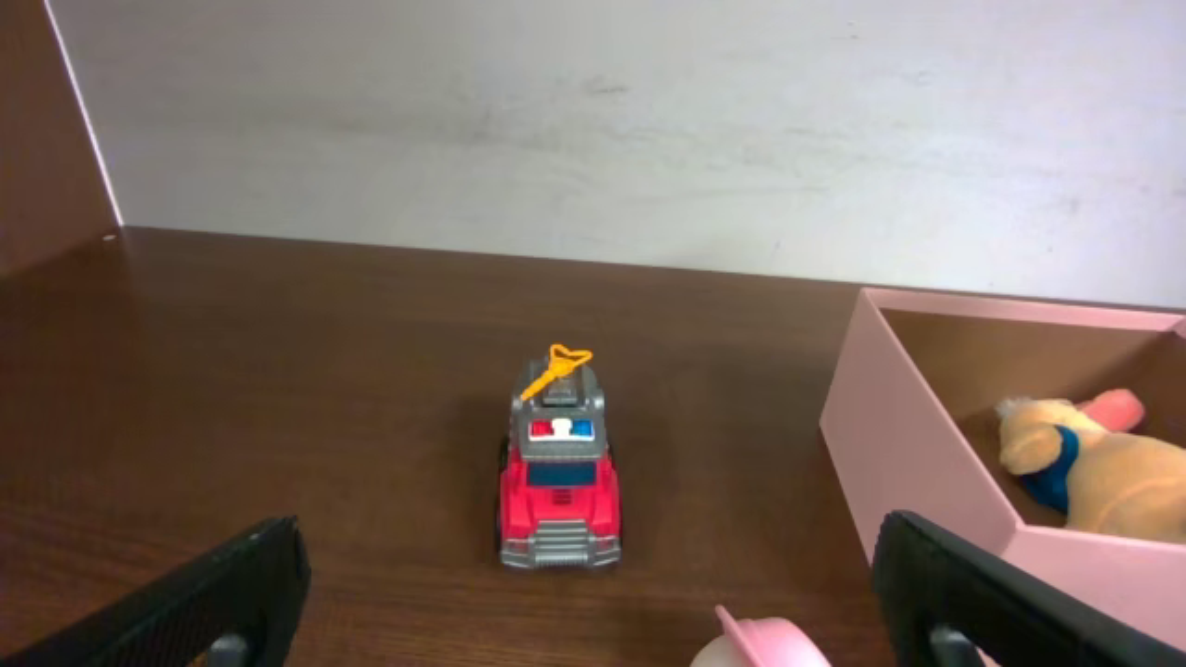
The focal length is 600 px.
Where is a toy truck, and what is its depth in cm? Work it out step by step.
Location: (558, 527)
Endpoints: (558, 347), (558, 566)
Size in the image = 566 - 347 = 219 px
True size: about 10.6 cm
Depth = focal length * true size / size in the image = 600 * 10.6 / 219 = 29.0 cm
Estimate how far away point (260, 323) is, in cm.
48.9
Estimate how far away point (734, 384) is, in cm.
44.8
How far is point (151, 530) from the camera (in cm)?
30.1
